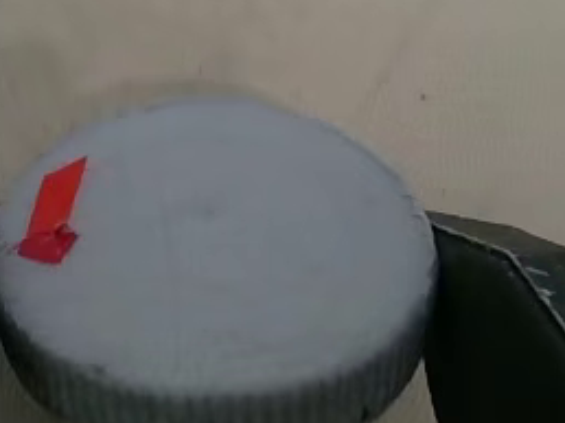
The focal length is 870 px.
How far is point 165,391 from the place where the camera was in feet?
0.251

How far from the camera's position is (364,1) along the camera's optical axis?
0.469ft

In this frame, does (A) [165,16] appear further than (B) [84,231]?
Yes

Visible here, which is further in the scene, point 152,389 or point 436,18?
point 436,18

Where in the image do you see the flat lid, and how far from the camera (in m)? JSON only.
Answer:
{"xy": [211, 277], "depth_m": 0.085}

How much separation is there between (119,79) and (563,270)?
0.073 m

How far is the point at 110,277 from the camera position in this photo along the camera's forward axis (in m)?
0.083

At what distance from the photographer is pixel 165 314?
3.19 inches

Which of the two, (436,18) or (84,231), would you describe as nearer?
(84,231)

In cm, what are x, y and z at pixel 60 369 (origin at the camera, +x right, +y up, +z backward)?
(-2.0, -1.4, -7.8)

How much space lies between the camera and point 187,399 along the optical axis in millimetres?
77

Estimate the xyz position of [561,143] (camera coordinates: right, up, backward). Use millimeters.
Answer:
(41, 10, -138)

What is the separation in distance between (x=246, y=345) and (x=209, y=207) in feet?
0.055

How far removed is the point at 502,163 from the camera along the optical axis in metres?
0.135

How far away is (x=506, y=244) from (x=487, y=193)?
0.049 m

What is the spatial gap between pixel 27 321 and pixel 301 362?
0.084ft

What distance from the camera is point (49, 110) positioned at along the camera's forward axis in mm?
124

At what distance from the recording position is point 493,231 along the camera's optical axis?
9.1cm
